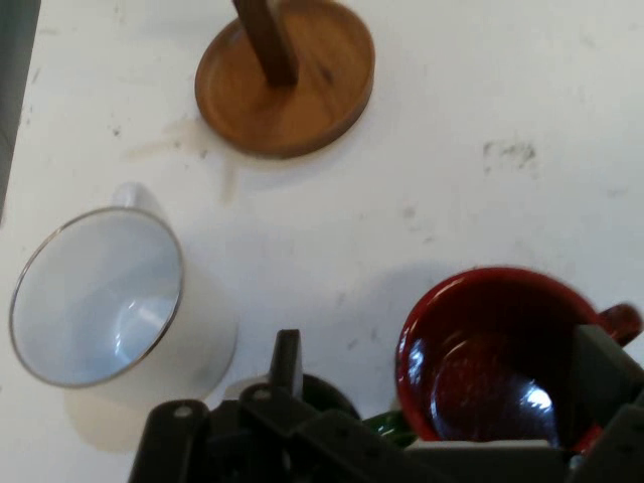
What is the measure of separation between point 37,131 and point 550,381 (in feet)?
1.540

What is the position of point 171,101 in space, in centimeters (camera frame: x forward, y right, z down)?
(52.3, -12.9, -12.0)

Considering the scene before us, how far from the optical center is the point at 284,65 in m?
0.461

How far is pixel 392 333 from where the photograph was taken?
38.9 cm

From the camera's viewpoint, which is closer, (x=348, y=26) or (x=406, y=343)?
(x=406, y=343)

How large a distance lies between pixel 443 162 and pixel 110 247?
0.232 m

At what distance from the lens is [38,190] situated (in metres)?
0.519

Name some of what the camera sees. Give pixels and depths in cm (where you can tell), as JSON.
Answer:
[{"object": "green mug", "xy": [376, 427]}, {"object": "red mug", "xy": [482, 351], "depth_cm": 36.8}, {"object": "white mug", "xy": [100, 297], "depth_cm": 41.3}]

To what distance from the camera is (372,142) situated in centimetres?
45.3

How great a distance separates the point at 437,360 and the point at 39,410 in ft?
0.915

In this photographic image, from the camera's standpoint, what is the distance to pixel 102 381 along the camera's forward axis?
31.7cm

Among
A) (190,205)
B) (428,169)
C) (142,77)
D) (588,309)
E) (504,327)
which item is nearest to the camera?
(588,309)

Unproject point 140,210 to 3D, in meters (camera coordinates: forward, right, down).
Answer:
(0.356, -0.106, -0.018)

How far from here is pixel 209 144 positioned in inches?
19.40

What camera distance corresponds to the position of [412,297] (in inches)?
15.58

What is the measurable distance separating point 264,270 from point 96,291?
0.113 metres

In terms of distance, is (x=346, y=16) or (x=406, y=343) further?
(x=346, y=16)

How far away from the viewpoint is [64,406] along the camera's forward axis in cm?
42.8
